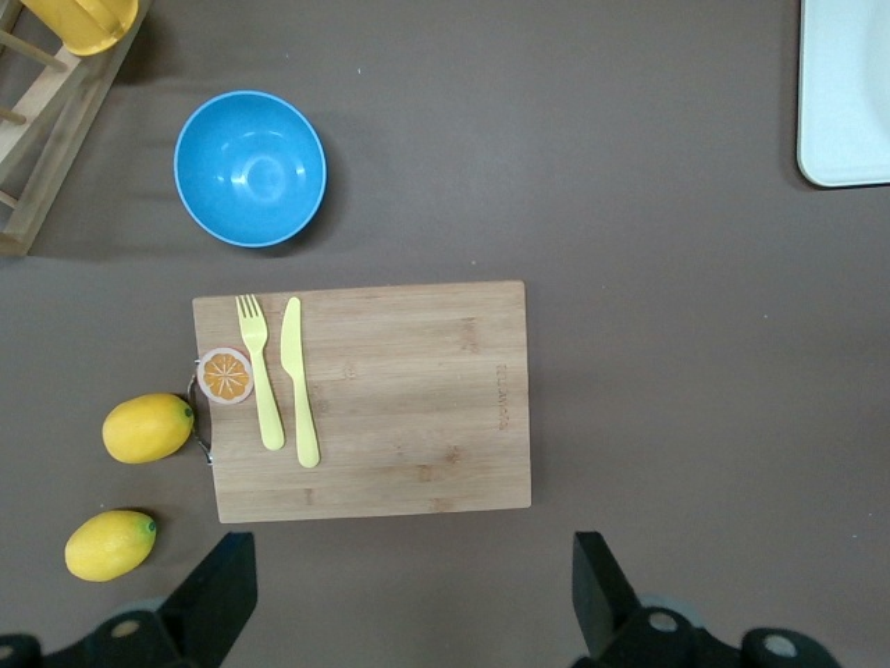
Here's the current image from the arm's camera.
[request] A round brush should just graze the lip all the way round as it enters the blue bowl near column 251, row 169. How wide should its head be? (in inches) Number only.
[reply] 4.7
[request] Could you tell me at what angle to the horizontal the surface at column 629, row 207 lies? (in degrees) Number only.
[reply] 0
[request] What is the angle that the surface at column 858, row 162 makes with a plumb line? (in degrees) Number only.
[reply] 89
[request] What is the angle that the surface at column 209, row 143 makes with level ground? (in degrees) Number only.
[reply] 55
